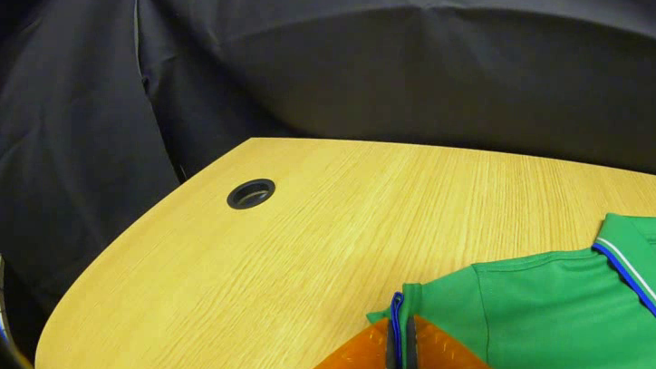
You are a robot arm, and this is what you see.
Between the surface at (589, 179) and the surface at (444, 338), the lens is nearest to the surface at (444, 338).
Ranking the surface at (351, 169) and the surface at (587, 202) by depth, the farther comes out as the surface at (351, 169).
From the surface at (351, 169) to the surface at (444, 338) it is 20 centimetres.
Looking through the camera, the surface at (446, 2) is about 21 centimetres away.
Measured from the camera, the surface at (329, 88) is 33 centimetres away.
